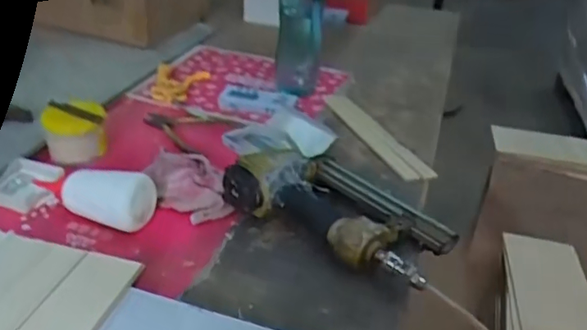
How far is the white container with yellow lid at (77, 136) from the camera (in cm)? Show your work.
Endpoints: (40, 116), (106, 116)
Real span ~ 8.8 cm
Span in pixels = 106 - 40 = 66 px
Focal length ~ 540 px
Distance from the camera = focal length * real span / span in pixels = 540 * 8.8 / 66 = 72.0 cm
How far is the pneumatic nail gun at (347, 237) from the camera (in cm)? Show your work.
Endpoints: (241, 155), (439, 253)
Real span ~ 25.4 cm
Span in pixels = sqrt((439 - 241)**2 + (253 - 155)**2) = 221 px
Distance from the camera = focal length * real span / span in pixels = 540 * 25.4 / 221 = 62.1 cm
